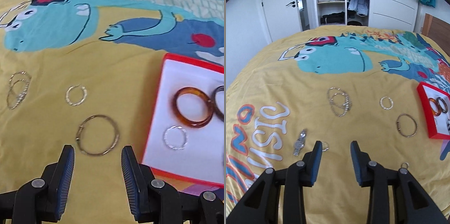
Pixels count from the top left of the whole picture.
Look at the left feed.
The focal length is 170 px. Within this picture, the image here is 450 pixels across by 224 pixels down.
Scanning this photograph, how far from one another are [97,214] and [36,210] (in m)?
0.180

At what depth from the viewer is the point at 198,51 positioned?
1.063ft

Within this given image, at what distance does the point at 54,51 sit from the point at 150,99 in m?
0.240

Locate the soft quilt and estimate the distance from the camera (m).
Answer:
[91, 215], 0.211 m

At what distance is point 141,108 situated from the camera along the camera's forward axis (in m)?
0.285

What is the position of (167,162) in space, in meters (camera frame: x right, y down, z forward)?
(0.082, 0.073, 0.240)

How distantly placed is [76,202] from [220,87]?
31.0 centimetres

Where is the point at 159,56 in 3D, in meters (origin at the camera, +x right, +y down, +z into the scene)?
(0.095, -0.108, 0.329)

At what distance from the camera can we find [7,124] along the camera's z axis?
0.296 meters

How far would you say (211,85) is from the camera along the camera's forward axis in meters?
0.292

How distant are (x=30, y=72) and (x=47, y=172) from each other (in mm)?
325

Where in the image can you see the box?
(161,94)

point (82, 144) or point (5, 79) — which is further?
point (5, 79)

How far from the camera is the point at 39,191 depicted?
0.068m

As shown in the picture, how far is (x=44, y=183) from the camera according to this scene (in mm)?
75

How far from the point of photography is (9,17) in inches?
21.12

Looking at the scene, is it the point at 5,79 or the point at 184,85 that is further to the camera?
the point at 5,79

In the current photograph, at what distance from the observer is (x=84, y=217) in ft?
0.687

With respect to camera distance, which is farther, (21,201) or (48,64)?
(48,64)
